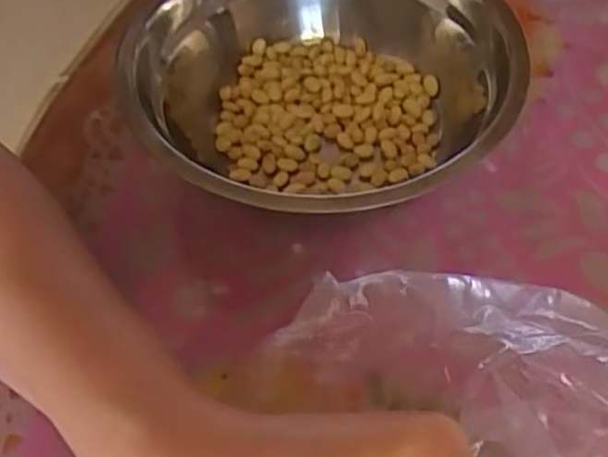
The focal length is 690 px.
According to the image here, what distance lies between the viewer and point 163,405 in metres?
0.191

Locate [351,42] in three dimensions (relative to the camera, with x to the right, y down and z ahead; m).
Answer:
(0.025, -0.095, 0.360)

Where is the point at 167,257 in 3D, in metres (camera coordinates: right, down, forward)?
(-0.060, 0.013, 0.312)

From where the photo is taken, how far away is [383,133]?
329 millimetres

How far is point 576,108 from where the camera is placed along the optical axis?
0.348m

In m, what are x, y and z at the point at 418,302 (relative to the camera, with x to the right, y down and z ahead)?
(0.034, 0.022, 0.202)

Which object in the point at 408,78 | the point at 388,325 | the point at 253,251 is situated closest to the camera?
the point at 388,325

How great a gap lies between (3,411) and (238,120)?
0.540 feet

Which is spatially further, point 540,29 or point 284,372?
point 540,29

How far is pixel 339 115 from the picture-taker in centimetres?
33.9

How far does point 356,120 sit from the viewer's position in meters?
0.336

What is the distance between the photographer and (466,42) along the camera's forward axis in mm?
317

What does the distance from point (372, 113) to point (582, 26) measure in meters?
0.141

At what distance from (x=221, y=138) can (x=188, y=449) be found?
7.44 inches

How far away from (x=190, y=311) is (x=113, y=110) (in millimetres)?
119

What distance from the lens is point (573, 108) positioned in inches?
13.66

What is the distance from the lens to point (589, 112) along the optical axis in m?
0.344

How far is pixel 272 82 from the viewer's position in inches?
13.80

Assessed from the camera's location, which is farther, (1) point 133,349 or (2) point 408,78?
(2) point 408,78

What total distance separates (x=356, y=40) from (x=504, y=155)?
0.098 metres

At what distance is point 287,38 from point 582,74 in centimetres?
15.5

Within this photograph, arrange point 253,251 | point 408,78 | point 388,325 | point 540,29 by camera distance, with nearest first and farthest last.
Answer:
point 388,325 → point 253,251 → point 408,78 → point 540,29

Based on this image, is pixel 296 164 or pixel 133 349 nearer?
pixel 133 349
